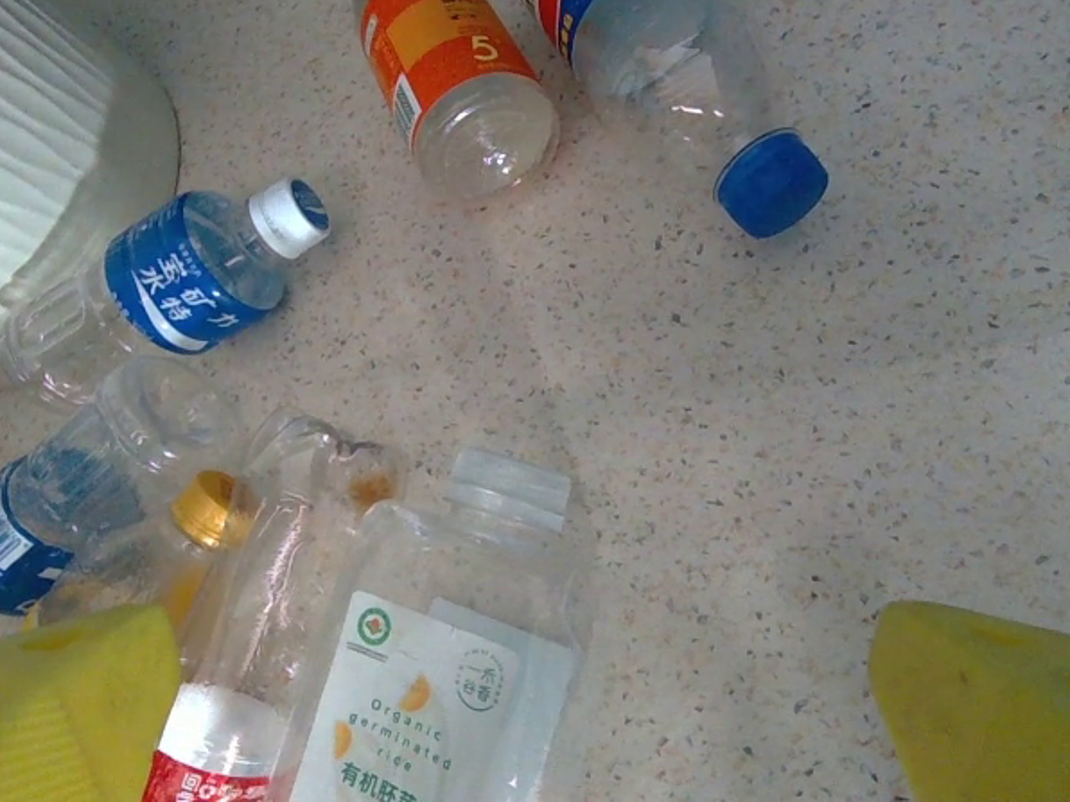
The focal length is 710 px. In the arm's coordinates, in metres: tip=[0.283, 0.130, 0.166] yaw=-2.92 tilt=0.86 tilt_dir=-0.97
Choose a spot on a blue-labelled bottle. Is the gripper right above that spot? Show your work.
Blue-labelled bottle: pixel (155, 424)
Spot straight below the gripper: (706, 622)
Offset right in the image: about -0.203 m
Offset up in the image: about 0.077 m
Image right, in the arm's axes = (cos(yaw), sin(yaw)) = (cos(-2.92), sin(-2.92)) = (-0.976, -0.220)
Image up, in the arm's axes = (-sin(yaw), cos(yaw)) = (0.220, -0.976)
Move = offset right * image right + offset up * image up = -0.203 * (-0.976, -0.220) + 0.077 * (0.220, -0.976) = (0.215, -0.030) m
New position = tip + move = (0.283, 0.130) + (0.215, -0.030) = (0.498, 0.100) m
Distance to move = sqrt(0.215^2 + (-0.030)^2) = 0.217 m
Lined up (within 0.02 m)? 0.217 >= 0.02, so no
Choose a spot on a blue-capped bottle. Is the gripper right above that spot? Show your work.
Blue-capped bottle: pixel (194, 273)
Spot straight below the gripper: (706, 622)
Offset right in the image: about -0.184 m
Offset up in the image: about 0.137 m
Image right, in the arm's axes = (cos(yaw), sin(yaw)) = (cos(-2.92), sin(-2.92)) = (-0.976, -0.220)
Image up, in the arm's axes = (-sin(yaw), cos(yaw)) = (0.220, -0.976)
Move = offset right * image right + offset up * image up = -0.184 * (-0.976, -0.220) + 0.137 * (0.220, -0.976) = (0.210, -0.093) m
New position = tip + move = (0.283, 0.130) + (0.210, -0.093) = (0.493, 0.037) m
Distance to move = sqrt(0.210^2 + (-0.093)^2) = 0.230 m
Lined up (within 0.02 m)? 0.230 >= 0.02, so no
